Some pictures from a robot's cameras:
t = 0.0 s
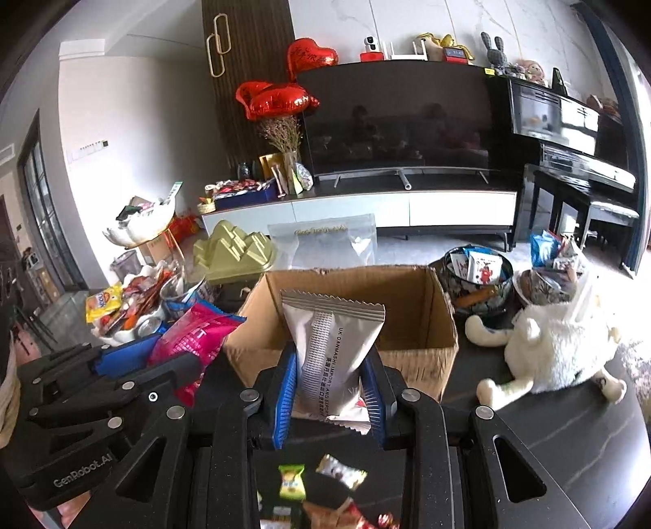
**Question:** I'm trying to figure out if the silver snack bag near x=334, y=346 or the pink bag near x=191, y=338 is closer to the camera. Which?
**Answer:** The silver snack bag

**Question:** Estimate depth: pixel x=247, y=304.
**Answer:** 29.7 cm

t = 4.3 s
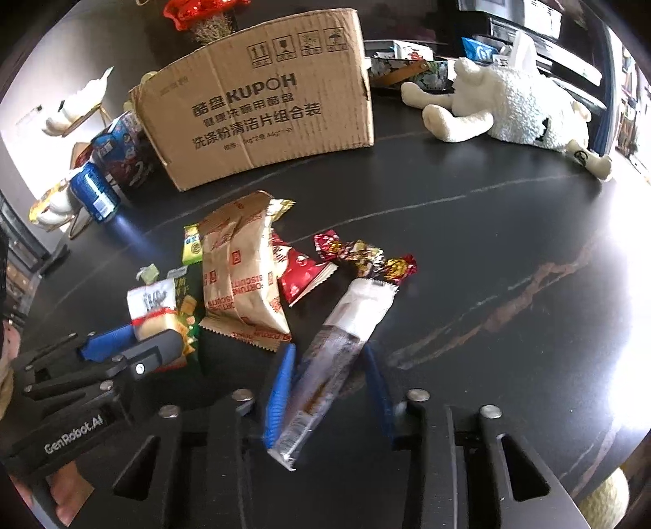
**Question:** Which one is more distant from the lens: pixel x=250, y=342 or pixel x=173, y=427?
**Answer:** Pixel x=250, y=342

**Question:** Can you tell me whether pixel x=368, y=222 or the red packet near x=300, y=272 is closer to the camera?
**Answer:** The red packet near x=300, y=272

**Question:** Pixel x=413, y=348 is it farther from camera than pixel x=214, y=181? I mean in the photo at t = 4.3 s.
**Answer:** No

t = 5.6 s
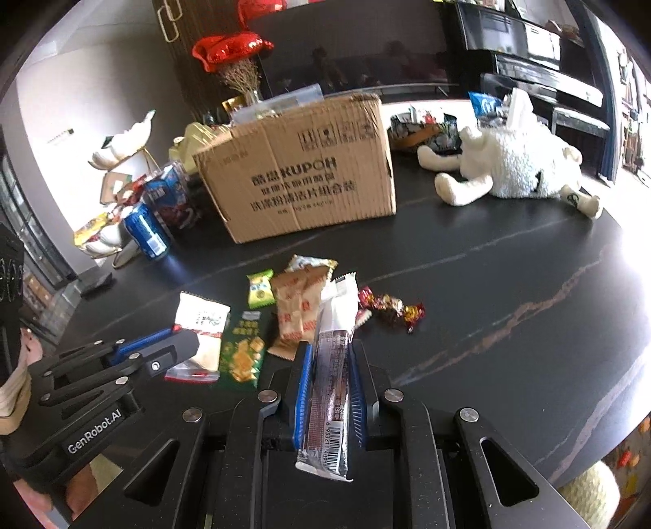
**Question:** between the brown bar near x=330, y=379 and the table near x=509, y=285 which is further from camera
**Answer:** The table

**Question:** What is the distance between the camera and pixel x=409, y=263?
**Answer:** 25.7 cm

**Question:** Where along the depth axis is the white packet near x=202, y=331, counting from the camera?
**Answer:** 15.5 cm

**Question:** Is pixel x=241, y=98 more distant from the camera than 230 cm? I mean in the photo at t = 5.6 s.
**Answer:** No

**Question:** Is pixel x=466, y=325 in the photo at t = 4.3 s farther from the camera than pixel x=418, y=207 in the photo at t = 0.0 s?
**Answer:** No

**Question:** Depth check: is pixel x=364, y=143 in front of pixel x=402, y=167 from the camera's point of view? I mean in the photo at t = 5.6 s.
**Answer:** Yes

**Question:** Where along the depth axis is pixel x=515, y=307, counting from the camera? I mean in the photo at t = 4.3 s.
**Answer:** 12.3 cm

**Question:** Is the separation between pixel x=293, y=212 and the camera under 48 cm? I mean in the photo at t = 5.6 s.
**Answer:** Yes

